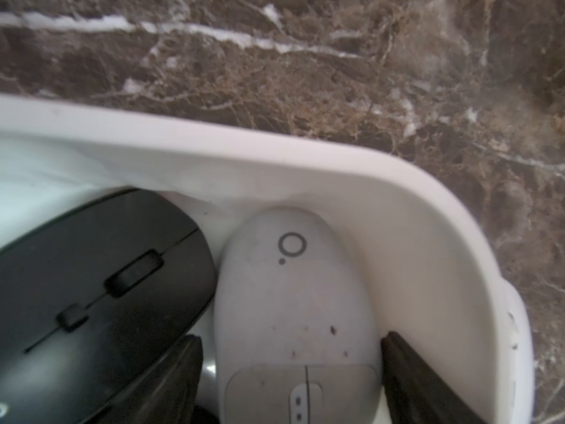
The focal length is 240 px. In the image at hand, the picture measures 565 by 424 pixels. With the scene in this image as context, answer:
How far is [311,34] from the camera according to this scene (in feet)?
0.391

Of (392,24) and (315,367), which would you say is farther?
(392,24)

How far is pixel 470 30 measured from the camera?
0.451 feet

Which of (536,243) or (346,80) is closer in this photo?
(346,80)

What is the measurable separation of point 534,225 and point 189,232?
20.7cm

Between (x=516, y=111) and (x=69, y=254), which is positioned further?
(x=516, y=111)

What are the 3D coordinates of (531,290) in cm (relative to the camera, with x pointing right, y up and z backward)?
(16.2, -4.8, -15.0)

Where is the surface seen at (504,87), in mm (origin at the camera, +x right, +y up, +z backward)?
(137, 72, -143)

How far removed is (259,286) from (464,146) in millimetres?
142

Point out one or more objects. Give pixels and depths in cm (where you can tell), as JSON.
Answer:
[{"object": "white mouse", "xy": [292, 293], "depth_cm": 7.9}, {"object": "box wall", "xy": [317, 161]}]

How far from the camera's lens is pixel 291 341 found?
0.243 feet

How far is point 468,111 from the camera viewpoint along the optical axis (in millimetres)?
138

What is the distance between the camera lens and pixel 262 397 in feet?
0.235

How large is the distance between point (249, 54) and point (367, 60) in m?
0.062

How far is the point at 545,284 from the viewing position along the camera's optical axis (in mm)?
153

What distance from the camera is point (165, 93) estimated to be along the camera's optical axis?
10.7cm

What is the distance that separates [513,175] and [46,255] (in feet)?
0.758

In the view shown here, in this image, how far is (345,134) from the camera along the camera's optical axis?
12.3cm
